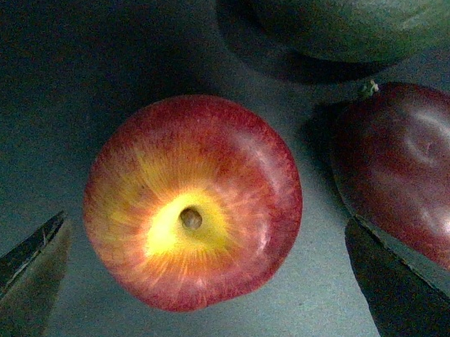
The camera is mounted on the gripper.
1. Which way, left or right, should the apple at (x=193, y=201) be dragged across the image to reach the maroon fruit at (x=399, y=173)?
Right.
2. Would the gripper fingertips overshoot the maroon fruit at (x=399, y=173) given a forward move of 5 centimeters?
Yep.
